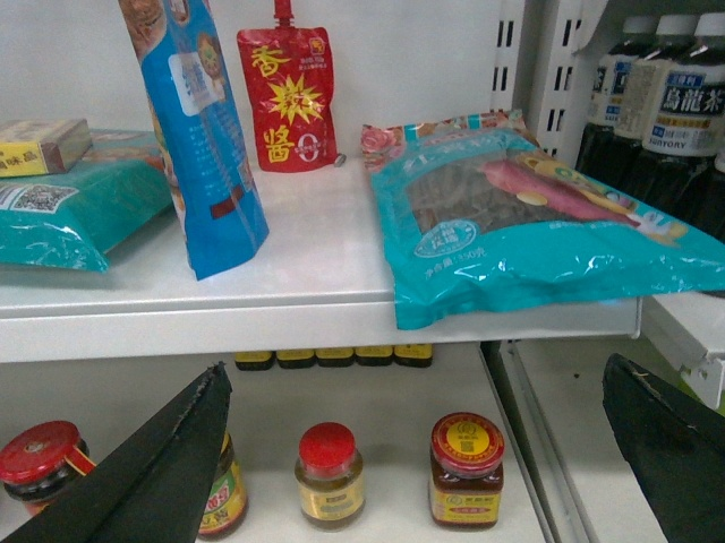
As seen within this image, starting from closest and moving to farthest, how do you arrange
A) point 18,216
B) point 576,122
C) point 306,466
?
point 18,216 → point 306,466 → point 576,122

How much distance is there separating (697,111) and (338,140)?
0.376 metres

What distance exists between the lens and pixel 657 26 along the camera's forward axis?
0.468 m

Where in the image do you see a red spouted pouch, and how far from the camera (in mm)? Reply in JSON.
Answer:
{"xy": [286, 95], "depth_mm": 501}

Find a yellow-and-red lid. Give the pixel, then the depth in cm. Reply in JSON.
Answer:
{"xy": [465, 468], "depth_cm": 41.4}

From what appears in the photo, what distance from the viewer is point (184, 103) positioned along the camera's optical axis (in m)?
0.263

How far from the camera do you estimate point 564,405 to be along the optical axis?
612 millimetres

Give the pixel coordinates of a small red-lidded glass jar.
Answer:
(330, 476)

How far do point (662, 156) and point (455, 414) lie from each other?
0.319 meters

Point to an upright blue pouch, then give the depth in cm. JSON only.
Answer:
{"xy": [198, 136], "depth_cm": 27.6}

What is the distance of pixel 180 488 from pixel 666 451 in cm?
8.7

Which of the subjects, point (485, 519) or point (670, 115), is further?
point (485, 519)

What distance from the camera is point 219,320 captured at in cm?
28.6

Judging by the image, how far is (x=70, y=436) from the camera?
0.426 m

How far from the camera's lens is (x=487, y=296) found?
0.858ft

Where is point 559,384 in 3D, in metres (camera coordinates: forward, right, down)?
(0.650, 0.271, 0.149)

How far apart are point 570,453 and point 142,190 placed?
0.543 meters

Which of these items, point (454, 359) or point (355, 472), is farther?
point (454, 359)

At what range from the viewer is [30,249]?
0.947 feet

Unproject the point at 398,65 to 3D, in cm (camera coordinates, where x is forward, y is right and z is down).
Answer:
(54.1, 3.2, -26.0)

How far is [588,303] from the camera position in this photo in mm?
270
